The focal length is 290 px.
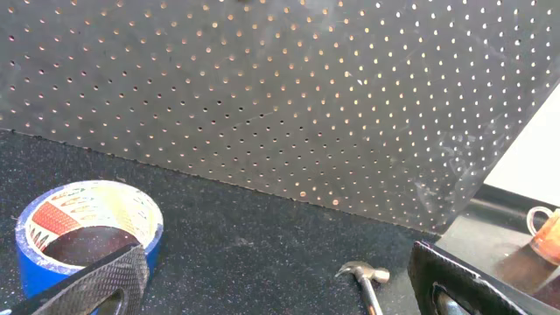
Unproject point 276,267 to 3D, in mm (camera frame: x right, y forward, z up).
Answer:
(-2, 292, -109)

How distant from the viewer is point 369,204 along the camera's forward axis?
0.416 m

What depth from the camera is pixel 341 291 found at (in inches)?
11.63

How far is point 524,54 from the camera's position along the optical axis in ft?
1.082

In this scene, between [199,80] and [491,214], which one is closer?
[199,80]

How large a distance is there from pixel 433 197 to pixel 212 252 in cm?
33.0

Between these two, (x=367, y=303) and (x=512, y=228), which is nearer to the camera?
(x=367, y=303)

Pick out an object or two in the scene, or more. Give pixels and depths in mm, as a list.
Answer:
- tape roll [87, 229]: 249 mm

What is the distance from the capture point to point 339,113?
0.345 m

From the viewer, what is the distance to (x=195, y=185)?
35.2cm

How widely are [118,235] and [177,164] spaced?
4.65 inches

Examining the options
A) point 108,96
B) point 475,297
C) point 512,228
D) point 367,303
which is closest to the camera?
point 475,297

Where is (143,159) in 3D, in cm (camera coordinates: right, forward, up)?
(-16.5, 34.9, 0.0)

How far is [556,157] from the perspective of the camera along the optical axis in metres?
0.570

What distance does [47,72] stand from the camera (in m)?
0.294

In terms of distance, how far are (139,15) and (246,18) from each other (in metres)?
0.103

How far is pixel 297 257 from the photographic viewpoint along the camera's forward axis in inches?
12.36

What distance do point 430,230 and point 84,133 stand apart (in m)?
0.502
